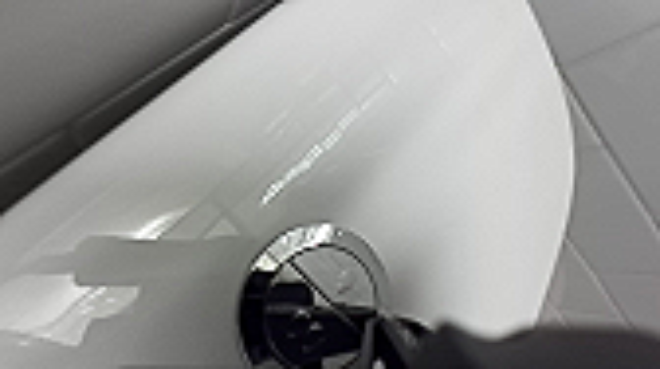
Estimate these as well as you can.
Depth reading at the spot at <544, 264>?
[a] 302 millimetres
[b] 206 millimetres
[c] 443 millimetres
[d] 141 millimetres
[b]
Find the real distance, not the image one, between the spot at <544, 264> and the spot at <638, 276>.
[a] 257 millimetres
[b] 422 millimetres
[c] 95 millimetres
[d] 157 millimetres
[a]
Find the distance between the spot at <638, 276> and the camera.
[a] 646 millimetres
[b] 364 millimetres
[b]
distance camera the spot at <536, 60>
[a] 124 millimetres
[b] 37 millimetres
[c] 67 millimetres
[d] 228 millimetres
[d]
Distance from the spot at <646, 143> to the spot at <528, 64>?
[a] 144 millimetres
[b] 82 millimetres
[a]
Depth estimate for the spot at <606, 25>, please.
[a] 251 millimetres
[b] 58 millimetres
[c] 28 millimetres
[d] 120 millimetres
[a]
